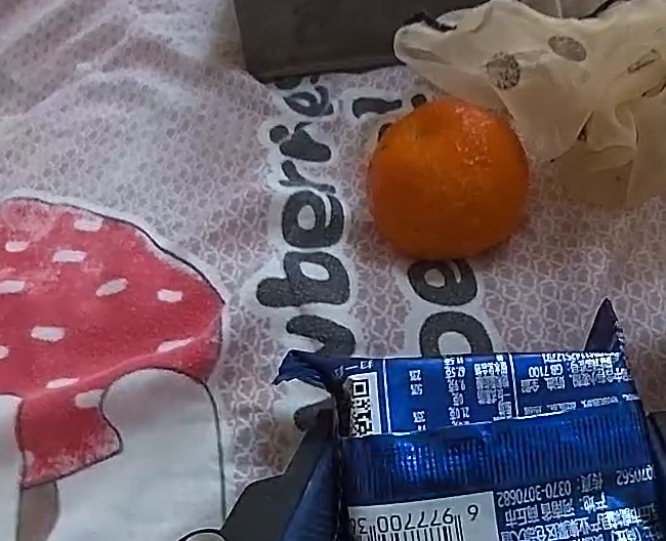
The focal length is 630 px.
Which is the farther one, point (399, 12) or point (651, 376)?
point (399, 12)

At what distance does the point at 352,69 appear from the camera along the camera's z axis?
0.206 meters

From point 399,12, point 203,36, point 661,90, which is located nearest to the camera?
point 661,90

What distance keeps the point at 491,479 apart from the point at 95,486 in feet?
0.284

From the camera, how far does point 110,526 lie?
12.4 centimetres

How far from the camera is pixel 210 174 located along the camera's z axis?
0.585 ft

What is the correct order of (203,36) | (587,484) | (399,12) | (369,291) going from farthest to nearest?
(203,36)
(399,12)
(369,291)
(587,484)

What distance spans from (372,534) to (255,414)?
0.160ft

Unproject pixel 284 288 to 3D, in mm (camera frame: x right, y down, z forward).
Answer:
(-12, 4, 152)

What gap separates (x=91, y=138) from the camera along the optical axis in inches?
7.60

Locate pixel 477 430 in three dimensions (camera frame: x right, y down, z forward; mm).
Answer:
(23, 26, 98)

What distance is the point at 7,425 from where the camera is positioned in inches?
5.29

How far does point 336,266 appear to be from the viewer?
0.507 ft

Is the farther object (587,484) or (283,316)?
(283,316)

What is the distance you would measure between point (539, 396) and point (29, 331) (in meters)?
0.122

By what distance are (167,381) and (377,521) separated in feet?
0.211

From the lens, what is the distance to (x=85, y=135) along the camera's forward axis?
19.4 cm

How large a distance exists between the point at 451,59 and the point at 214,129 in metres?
0.083

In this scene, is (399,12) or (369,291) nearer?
(369,291)

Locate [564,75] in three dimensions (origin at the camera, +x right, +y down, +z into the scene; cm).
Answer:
(4.9, -4.3, 12.6)

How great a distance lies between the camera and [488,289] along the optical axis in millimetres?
146

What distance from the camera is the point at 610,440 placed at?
0.095 m
